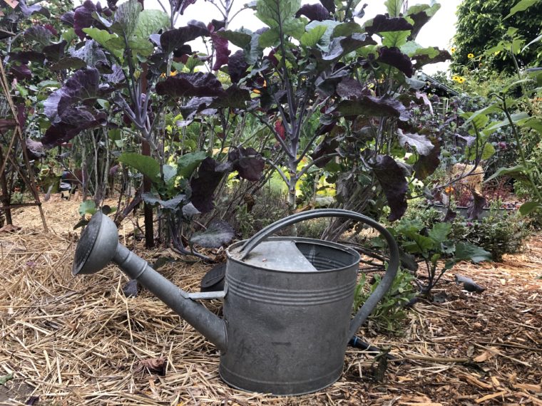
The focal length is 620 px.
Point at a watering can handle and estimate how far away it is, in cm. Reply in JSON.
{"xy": [351, 216], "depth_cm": 123.8}
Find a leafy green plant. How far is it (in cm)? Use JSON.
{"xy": [389, 300], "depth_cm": 151.8}
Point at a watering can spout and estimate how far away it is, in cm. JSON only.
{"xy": [139, 270], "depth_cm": 116.7}
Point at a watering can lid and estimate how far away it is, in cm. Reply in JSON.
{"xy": [277, 257], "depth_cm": 127.3}
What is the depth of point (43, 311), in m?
1.53
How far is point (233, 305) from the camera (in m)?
1.23
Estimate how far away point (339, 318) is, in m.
1.25
